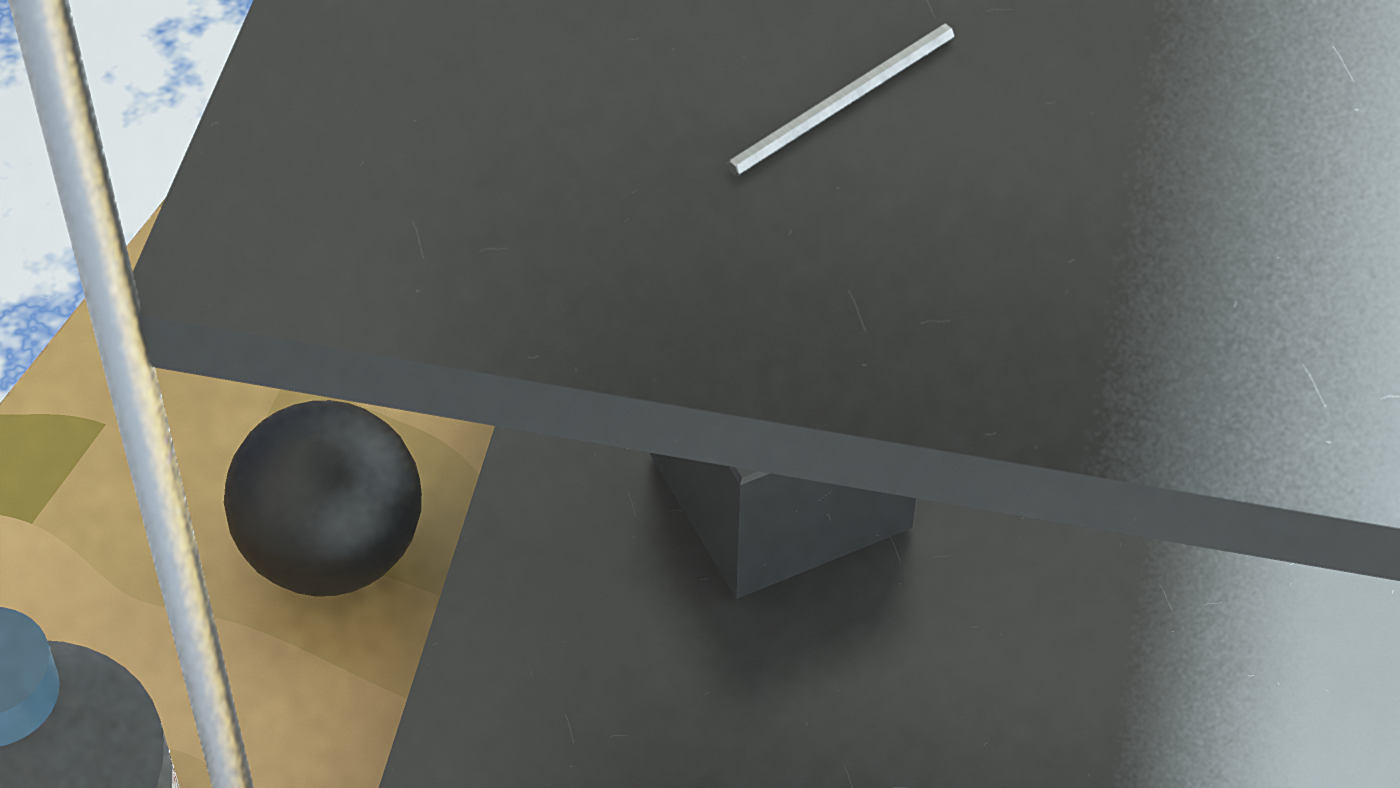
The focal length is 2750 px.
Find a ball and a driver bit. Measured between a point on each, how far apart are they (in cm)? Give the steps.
Ball: at (322, 498), depth: about 76.8 cm
Driver bit: at (839, 100), depth: about 50.5 cm
Gap across the image: about 15.5 cm
Depth gap = 76.8 - 50.5 = 26.3 cm
Total distance = sqrt(gap across the image^2 + depth gap^2) = sqrt(15.5^2 + 26.3^2) = 30.5 cm
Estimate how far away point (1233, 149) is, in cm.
50.3
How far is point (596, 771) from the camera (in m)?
0.757
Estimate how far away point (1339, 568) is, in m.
0.462
